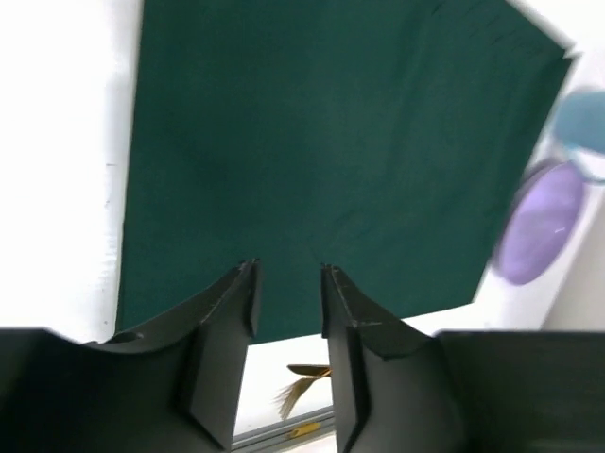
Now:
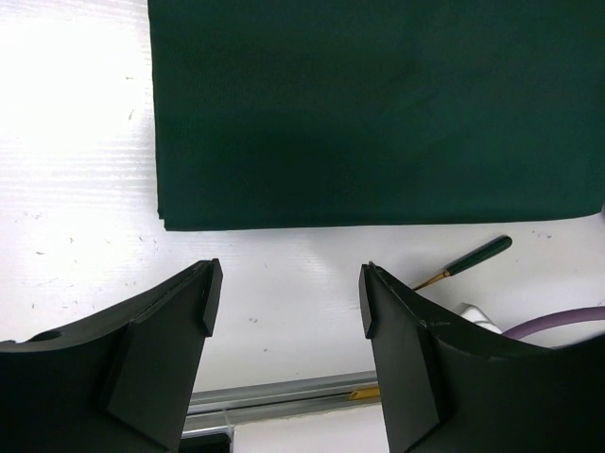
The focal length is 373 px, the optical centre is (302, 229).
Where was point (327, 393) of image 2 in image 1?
[274, 437]
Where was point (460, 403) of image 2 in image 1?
on the gripper
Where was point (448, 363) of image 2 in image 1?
on the gripper
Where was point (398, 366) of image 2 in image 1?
on the gripper
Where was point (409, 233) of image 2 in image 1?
hidden
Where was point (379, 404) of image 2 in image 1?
[318, 439]
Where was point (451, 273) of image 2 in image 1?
hidden
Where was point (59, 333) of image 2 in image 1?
on the gripper
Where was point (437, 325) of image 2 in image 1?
on the gripper
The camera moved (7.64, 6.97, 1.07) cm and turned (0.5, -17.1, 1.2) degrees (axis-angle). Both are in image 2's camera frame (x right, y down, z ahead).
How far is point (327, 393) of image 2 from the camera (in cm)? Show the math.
Same point in image 1: (274, 437)
Lens distortion: small
Without the rotation = (274, 437) rotated by (-0.5, 17.1, -1.2) degrees = (392, 446)
Parallax in x = 392 − 327 = 65 px
Pixels from centre = 392 − 302 = 90 px
Depth = (focal length × move right − pixels from centre × move ahead) / parallax = (373 × 7.64 − 90 × 1.07) / 65 = (2849.72 − 96.3) / 65 = 2753.42 / 65 = 42.4 cm
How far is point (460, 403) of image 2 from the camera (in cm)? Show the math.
Same point in image 1: it moves with the camera, so can't triangulate
Depth ≈ 6.2 cm
